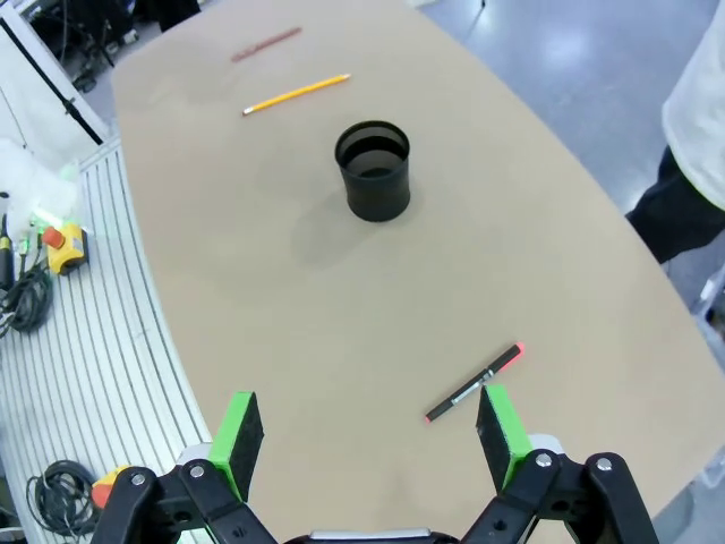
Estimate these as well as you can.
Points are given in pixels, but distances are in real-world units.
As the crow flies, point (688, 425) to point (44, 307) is 111.6 centimeters.
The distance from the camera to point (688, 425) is 37.6 centimeters.
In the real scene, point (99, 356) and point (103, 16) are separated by 277.6 centimeters, point to point.
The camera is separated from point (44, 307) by 67.2 centimeters.
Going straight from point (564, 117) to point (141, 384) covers 196.2 centimeters.
